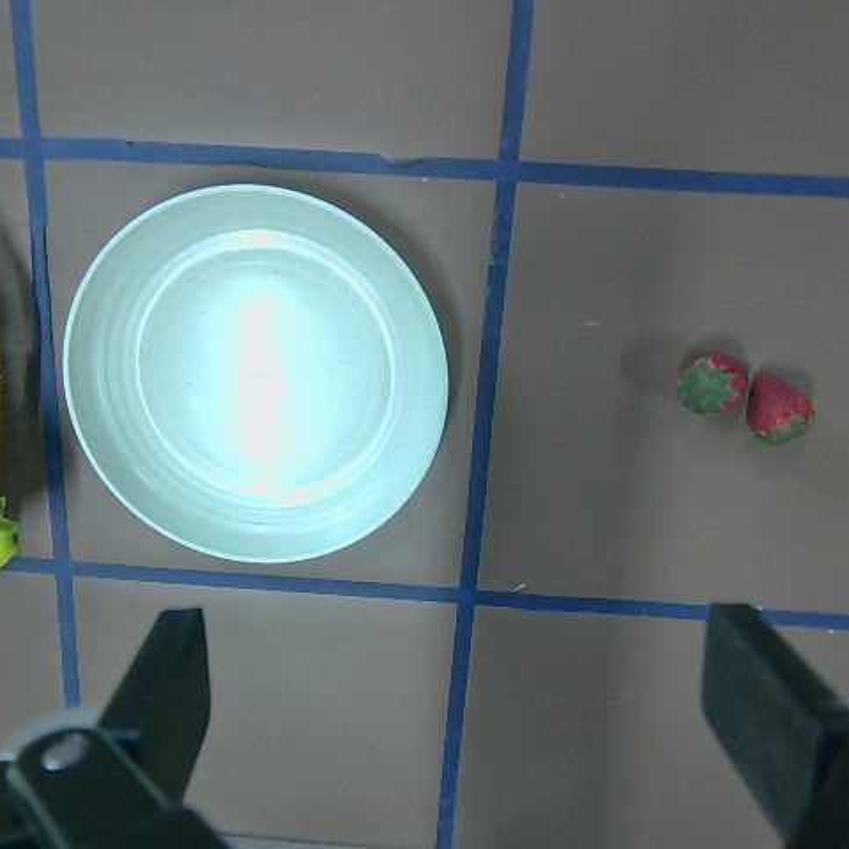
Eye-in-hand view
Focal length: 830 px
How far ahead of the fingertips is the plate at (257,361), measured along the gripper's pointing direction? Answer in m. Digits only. 0.281
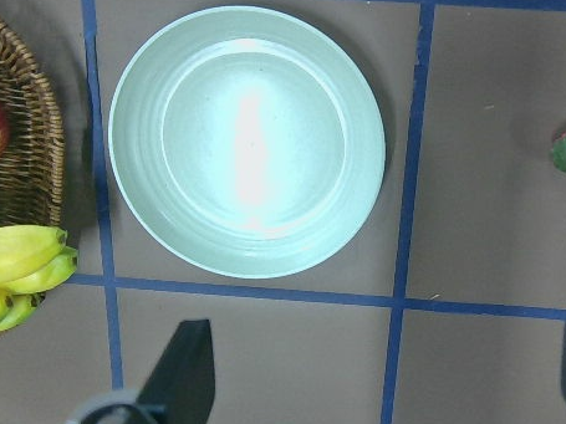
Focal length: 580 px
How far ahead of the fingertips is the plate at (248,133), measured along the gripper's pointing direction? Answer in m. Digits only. 0.274
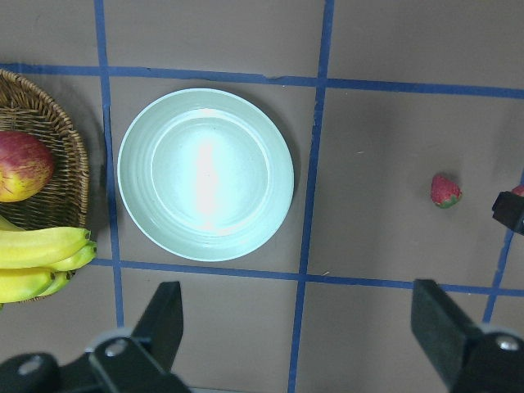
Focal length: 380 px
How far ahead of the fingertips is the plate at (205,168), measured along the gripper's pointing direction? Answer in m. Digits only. 0.285
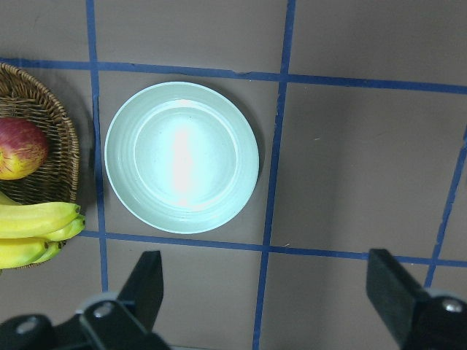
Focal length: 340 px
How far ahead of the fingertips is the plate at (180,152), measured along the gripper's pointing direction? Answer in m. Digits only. 0.292
